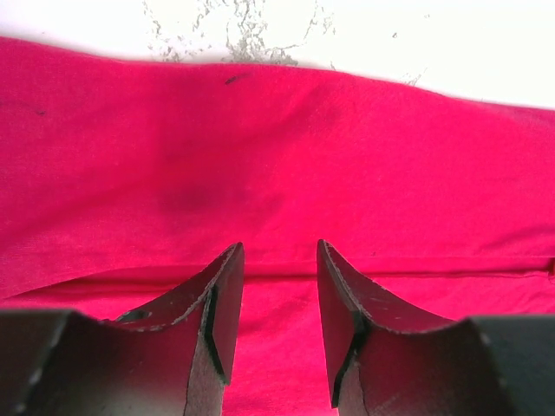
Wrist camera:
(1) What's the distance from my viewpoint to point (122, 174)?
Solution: Estimated at 152 mm.
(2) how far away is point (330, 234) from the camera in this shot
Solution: Maybe 196 mm.
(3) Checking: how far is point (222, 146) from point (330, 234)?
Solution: I get 80 mm.
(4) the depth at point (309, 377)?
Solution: 220 mm, roughly.
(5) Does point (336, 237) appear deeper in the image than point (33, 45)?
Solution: Yes.
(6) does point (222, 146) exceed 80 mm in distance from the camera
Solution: Yes.
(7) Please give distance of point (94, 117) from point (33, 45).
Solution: That's roughly 32 mm.
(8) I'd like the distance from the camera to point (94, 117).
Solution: Depth: 143 mm.
